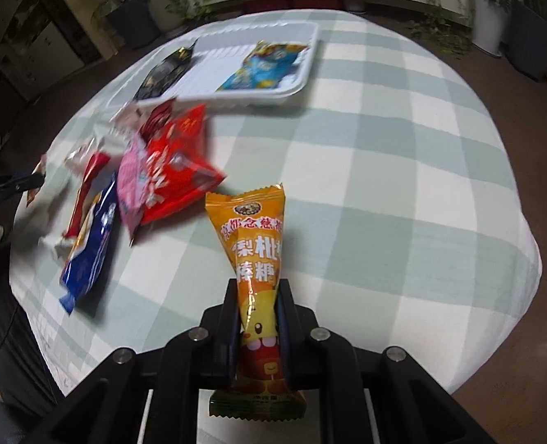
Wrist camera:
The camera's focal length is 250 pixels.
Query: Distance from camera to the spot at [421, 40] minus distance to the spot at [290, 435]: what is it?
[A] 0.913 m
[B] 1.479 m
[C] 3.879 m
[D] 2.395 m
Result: A
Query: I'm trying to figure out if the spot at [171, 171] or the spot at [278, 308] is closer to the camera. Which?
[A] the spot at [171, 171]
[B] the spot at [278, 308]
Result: B
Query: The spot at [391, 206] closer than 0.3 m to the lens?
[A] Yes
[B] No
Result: A
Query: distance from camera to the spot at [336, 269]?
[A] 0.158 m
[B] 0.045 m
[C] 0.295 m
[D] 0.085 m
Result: A
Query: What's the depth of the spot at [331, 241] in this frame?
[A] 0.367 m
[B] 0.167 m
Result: B
